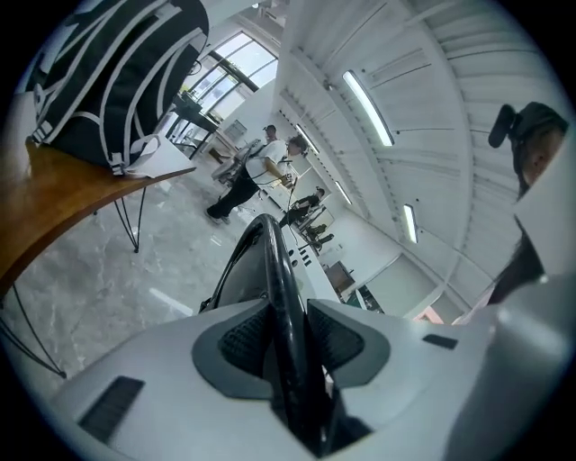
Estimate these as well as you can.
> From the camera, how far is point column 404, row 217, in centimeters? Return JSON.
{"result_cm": 303}
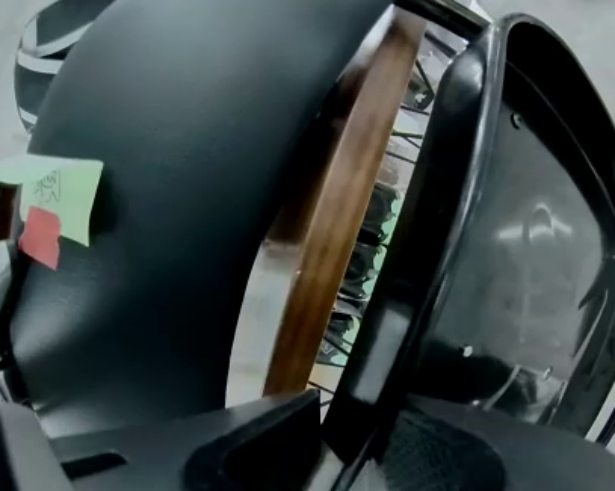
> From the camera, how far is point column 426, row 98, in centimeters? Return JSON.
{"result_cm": 135}
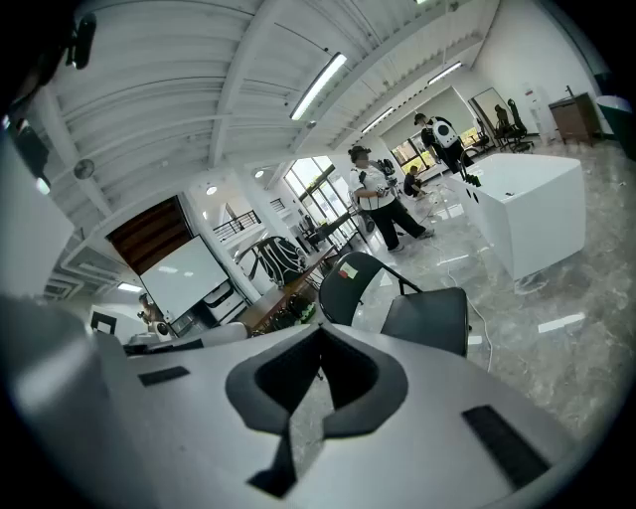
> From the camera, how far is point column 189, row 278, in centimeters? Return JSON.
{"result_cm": 192}
